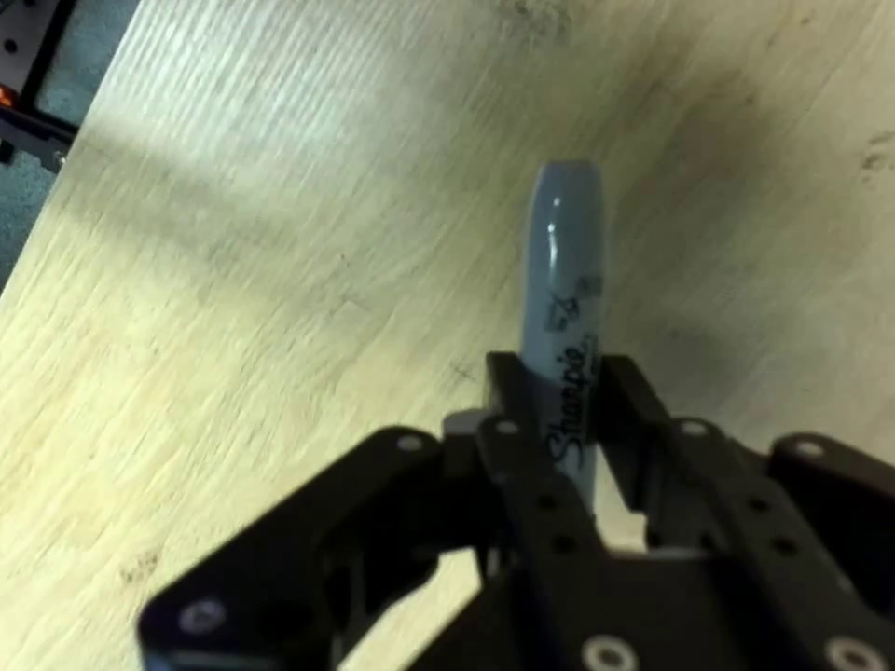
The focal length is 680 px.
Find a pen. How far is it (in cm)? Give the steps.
Location: (565, 246)
Opposite edges: (521, 333), (598, 335)
Span in pixels = √((598 − 521)² + (335 − 333)²) = 77 px
Physical span ≈ 1.8 cm
Distance from the camera = focal length × physical span ÷ span in pixels = 680 × 1.8 ÷ 77 = 15.9 cm
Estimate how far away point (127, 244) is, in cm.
30.3
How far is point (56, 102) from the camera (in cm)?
34.8
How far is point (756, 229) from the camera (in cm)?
30.7
